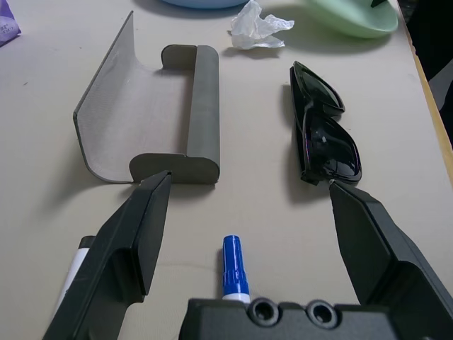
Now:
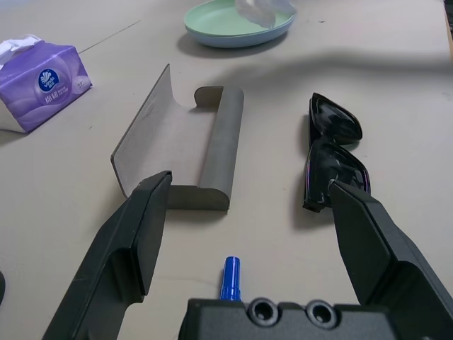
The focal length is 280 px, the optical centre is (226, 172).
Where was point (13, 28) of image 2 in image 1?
out of view
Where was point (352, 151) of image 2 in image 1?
[338, 122]
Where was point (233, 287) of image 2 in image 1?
[236, 270]
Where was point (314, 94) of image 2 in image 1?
[296, 63]
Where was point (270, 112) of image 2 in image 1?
[247, 80]
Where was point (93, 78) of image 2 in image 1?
[21, 24]
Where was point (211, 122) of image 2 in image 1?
[183, 86]
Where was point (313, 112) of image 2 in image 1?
[299, 83]
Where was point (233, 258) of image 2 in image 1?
[232, 237]
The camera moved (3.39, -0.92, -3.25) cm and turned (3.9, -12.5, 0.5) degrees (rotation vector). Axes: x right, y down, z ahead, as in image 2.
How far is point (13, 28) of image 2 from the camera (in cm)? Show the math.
Match in image 1: out of view, so can't triangulate
Estimated depth ≈ 70.4 cm
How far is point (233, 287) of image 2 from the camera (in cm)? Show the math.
Match in image 1: (236, 270)
Lens distortion: small
Corrected for the turn = (236, 270) rotated by (-3.9, 12.5, -0.5) degrees = (301, 295)
Disparity in x = 301 - 233 = 68 px
Pixels from centre = 301 - 226 = 75 px
Depth = (focal length × move right - pixels from centre × move ahead) / disparity = (280 × 3.39 - 75 × (-3.25)) / 68 = (949.2 - (-243.75)) / 68 = 1192.95 / 68 = 17.5 cm
